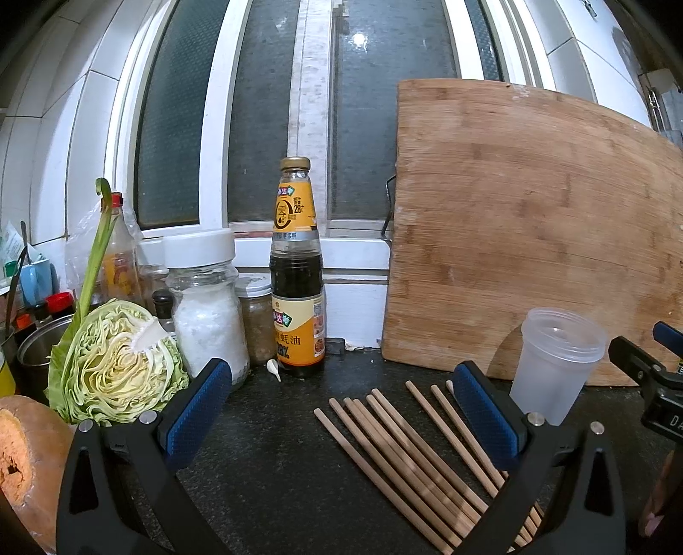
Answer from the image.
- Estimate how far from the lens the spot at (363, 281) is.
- 34.5 cm.
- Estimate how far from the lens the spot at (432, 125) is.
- 26.9 cm.
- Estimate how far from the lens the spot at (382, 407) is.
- 23.8 cm.
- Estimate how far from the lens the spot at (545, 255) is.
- 22.8 cm.
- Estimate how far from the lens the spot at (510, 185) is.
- 23.9 cm.
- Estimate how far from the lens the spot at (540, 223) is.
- 22.8 cm.
